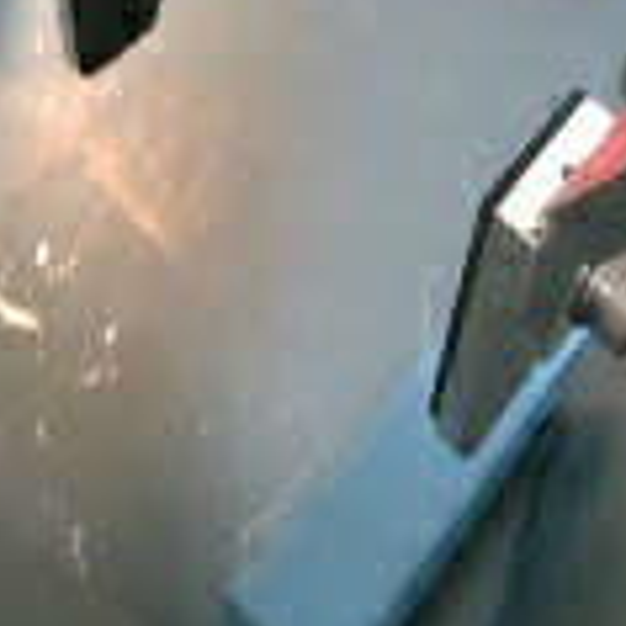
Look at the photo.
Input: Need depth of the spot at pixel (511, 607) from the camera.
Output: 18.2 centimetres
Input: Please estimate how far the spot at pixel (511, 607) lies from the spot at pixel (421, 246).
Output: 8.3 centimetres
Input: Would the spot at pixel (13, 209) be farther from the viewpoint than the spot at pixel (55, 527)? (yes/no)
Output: yes
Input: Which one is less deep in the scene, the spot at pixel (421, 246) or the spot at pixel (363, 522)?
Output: the spot at pixel (363, 522)
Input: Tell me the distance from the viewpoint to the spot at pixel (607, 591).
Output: 16.9 centimetres
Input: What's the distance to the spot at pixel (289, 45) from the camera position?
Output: 26.6 centimetres
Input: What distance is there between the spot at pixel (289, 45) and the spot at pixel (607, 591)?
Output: 15.8 centimetres
